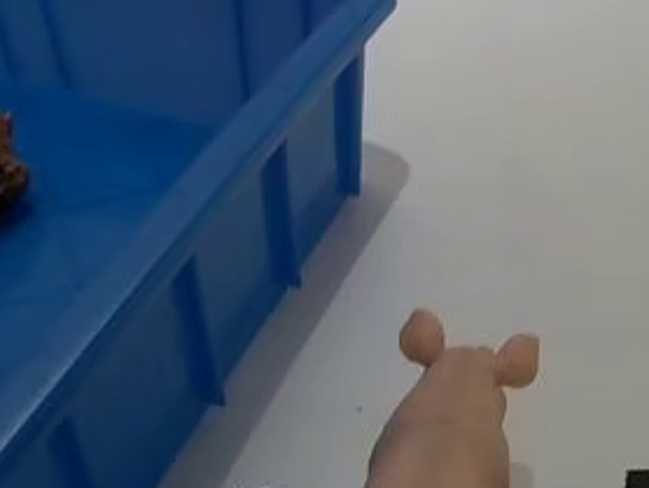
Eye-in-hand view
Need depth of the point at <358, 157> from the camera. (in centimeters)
around 30 centimeters

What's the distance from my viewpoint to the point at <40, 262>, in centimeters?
around 28 centimeters

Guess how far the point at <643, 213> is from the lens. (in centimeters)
around 30 centimeters

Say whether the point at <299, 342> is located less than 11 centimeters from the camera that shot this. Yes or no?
no

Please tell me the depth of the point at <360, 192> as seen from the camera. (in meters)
around 0.31 meters

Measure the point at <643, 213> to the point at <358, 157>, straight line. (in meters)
around 0.10 meters

